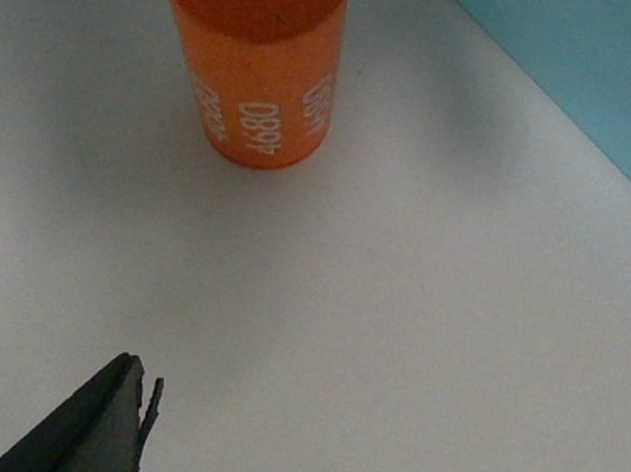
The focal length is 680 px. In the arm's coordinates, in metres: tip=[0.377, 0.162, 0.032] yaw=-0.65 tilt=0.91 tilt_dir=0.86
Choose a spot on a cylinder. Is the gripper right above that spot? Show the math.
Cylinder: pixel (257, 24)
Where the gripper would land: (324, 423)
Offset right in the image ≈ -0.024 m
Offset up in the image ≈ 0.086 m
Image right, in the arm's axes = (cos(yaw), sin(yaw)) = (cos(-0.65), sin(-0.65)) = (0.796, -0.605)
Image up, in the arm's axes = (-sin(yaw), cos(yaw)) = (0.605, 0.796)
Move = offset right × image right + offset up × image up = -0.024 × (0.796, -0.605) + 0.086 × (0.605, 0.796) = (0.033, 0.083) m
Goal = tip + move = (0.377, 0.162) + (0.033, 0.083) = (0.410, 0.245) m
Length of the move = √(0.033² + 0.083²) = 0.089 m
Lined up (within 0.02 m)? 0.089 ≥ 0.02, so no
